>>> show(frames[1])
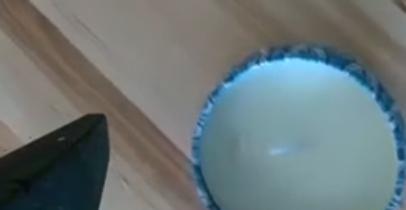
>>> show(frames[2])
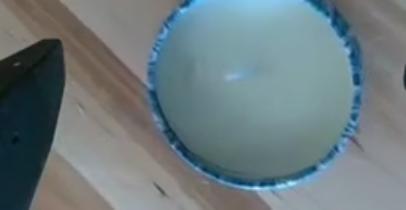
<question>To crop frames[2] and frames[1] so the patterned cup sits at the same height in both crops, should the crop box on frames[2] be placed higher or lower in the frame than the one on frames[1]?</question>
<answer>higher</answer>
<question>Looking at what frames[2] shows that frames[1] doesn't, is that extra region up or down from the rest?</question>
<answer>down</answer>
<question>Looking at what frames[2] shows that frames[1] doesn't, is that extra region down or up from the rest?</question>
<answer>down</answer>
